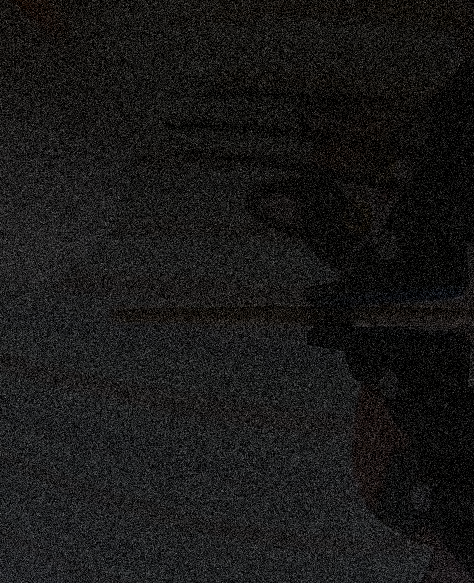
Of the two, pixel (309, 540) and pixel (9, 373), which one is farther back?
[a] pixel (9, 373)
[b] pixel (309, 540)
a
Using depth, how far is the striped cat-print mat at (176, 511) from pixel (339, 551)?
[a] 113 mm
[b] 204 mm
a
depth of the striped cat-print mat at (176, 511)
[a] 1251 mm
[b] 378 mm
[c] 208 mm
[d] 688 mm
c
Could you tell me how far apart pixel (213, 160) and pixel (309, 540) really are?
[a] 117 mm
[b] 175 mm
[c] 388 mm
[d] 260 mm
d
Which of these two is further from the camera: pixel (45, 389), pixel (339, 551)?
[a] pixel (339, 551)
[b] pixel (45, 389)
b
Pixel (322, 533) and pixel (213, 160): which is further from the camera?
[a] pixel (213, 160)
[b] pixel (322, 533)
a
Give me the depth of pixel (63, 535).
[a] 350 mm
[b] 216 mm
b
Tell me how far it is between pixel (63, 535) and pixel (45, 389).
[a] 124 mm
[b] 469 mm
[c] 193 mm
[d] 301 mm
a
